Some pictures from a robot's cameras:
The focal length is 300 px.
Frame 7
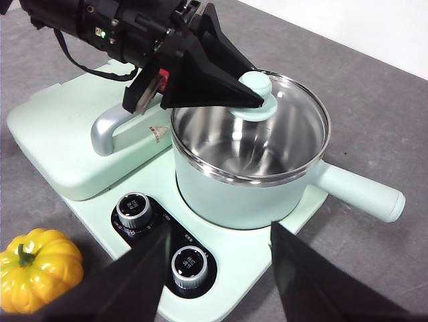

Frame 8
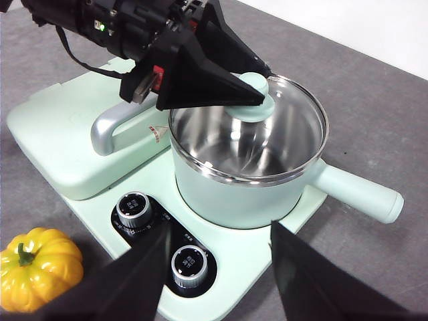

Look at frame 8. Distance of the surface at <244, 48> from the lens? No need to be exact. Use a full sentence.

The camera is separated from the surface at <244, 48> by 11 inches.

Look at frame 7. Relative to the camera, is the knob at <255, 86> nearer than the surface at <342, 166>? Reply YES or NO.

YES

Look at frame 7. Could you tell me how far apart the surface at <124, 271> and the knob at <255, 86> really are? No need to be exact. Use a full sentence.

In the real scene, the surface at <124, 271> and the knob at <255, 86> are separated by 8 inches, point to point.

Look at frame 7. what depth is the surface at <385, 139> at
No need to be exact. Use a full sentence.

From the lens, the surface at <385, 139> is about 19 inches away.

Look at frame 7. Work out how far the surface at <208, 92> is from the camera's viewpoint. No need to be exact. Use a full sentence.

The camera sees the surface at <208, 92> at a depth of 10 inches.

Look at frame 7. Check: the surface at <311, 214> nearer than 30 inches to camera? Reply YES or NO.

YES

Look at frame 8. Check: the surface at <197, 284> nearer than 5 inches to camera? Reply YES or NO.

NO

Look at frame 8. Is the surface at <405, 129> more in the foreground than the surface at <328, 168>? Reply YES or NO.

NO

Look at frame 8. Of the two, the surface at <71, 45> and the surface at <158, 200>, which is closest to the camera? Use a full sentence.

Looking at the surface at <71, 45> and the surface at <158, 200>, the camera sits closer to the surface at <158, 200>.

